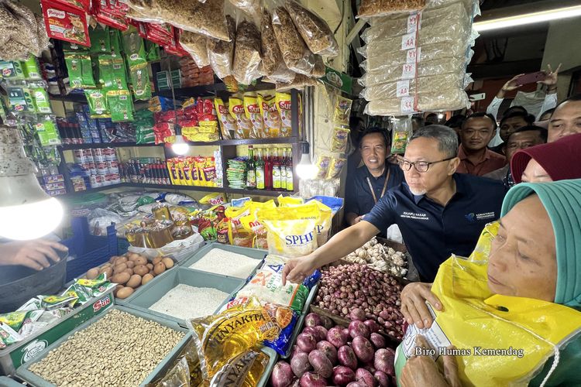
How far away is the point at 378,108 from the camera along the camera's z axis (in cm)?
178

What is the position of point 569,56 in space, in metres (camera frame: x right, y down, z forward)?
(5.58, -2.73, 4.43)

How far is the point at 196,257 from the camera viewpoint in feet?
6.46

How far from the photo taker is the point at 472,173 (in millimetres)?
2600

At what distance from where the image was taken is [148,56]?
8.13ft

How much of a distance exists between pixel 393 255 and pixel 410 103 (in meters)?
1.29

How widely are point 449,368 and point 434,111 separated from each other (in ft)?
5.57

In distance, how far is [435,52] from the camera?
1.53 m

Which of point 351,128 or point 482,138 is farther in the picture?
point 351,128

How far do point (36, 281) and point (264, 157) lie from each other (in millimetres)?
2228

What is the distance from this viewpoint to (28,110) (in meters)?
2.20

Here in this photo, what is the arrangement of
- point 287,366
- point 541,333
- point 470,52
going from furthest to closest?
point 470,52
point 287,366
point 541,333

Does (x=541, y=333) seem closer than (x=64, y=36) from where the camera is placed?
Yes

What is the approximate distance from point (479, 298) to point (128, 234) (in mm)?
2467

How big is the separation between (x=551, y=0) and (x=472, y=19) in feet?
9.78

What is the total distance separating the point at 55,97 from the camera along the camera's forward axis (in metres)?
3.01

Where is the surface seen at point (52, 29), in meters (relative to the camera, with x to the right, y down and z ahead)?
(-1.62, -1.12, 1.51)

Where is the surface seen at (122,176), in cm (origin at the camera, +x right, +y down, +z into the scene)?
(-285, -30, 377)

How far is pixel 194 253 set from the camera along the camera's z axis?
200cm

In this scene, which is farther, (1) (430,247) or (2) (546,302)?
(1) (430,247)

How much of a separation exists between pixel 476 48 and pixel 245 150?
9005 millimetres

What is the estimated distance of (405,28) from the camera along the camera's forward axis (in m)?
1.56

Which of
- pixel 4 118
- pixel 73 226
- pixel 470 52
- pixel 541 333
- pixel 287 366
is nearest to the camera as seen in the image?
pixel 541 333
